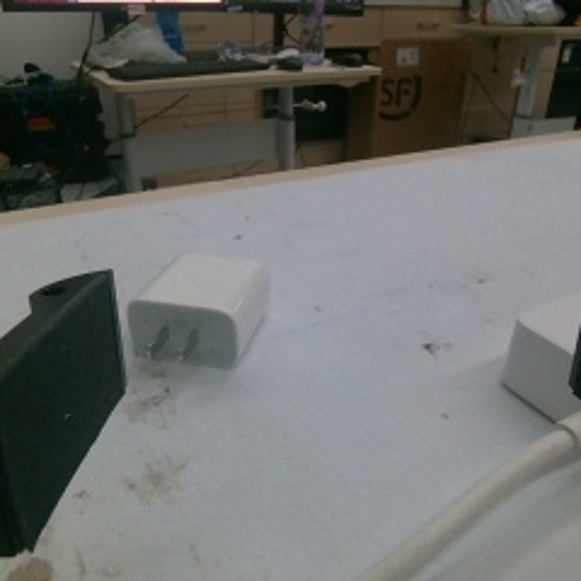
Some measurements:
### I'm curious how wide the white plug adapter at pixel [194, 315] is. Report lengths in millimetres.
Maybe 56 millimetres.

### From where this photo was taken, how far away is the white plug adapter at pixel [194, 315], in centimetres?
The white plug adapter at pixel [194, 315] sits about 20.6 centimetres away.

